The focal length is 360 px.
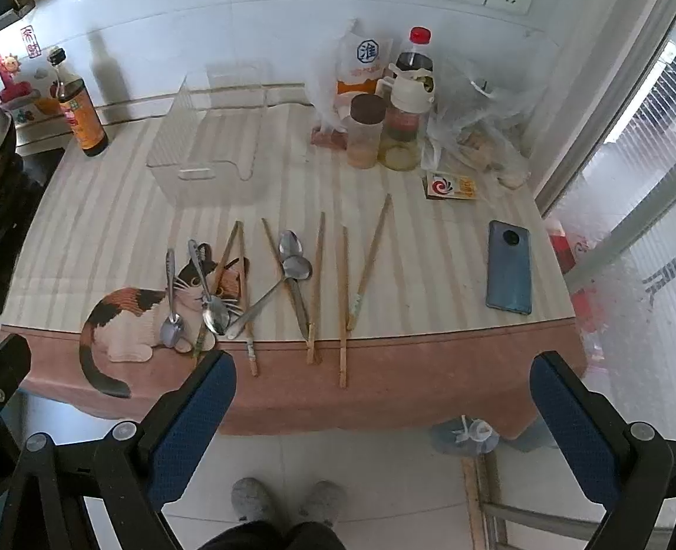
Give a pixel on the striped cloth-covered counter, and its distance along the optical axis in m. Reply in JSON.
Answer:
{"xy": [432, 262], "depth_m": 0.493}

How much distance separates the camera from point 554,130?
52.3 centimetres

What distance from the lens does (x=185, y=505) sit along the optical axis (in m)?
0.92

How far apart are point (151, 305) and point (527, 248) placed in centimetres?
55.6

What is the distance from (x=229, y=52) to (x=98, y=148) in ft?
1.03

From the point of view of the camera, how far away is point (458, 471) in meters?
1.02

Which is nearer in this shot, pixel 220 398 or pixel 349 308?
pixel 220 398

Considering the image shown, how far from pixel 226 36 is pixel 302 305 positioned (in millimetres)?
458

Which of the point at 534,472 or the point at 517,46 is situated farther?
the point at 534,472

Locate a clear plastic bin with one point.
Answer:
[210, 144]

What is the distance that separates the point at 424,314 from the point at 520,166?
0.29 m

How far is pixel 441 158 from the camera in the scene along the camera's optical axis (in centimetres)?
56.2

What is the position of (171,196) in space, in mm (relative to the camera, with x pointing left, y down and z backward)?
(249, -111, -490)

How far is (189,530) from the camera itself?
2.886 ft

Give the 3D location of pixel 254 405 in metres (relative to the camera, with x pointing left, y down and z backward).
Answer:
(0.101, 0.152, -0.402)

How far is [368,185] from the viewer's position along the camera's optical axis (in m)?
0.55

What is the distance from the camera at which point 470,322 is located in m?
0.46

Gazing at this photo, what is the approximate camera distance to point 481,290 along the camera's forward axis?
478mm

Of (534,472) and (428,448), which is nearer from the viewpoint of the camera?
(534,472)
